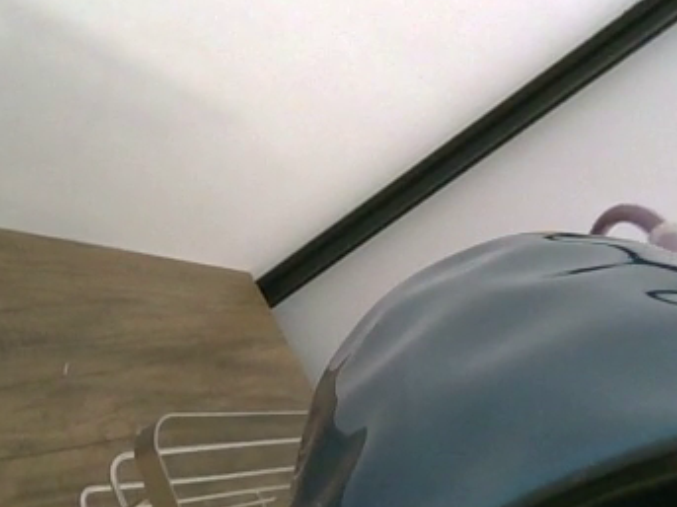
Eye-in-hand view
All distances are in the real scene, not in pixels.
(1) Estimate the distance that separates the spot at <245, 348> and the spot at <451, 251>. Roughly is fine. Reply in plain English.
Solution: Somewhere around 24 centimetres.
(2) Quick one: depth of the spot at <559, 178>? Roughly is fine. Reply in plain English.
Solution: Around 78 centimetres.
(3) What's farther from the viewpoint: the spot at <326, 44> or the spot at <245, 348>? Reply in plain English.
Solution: The spot at <245, 348> is the farther one.
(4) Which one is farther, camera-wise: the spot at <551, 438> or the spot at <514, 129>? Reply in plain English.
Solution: The spot at <514, 129> is the farther one.
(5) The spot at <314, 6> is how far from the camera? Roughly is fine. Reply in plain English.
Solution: Around 50 centimetres.
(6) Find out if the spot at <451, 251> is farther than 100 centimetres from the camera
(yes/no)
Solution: no
